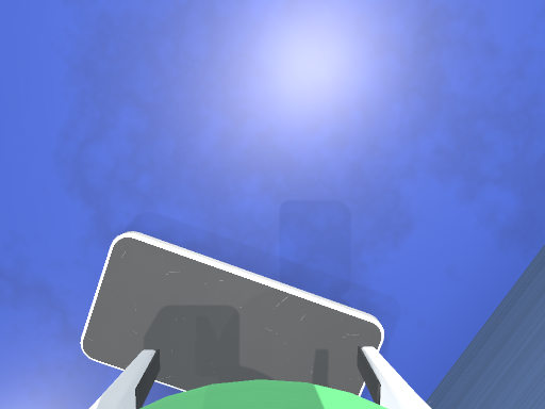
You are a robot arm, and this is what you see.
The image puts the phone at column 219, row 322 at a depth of 19.1 centimetres.
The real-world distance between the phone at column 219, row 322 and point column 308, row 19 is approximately 16.7 centimetres.
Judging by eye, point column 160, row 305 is 19.0 centimetres from the camera.
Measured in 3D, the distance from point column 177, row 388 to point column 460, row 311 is 16.4 centimetres.
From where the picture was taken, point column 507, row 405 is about 16.0 centimetres away.
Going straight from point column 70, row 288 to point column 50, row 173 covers 6.5 centimetres.
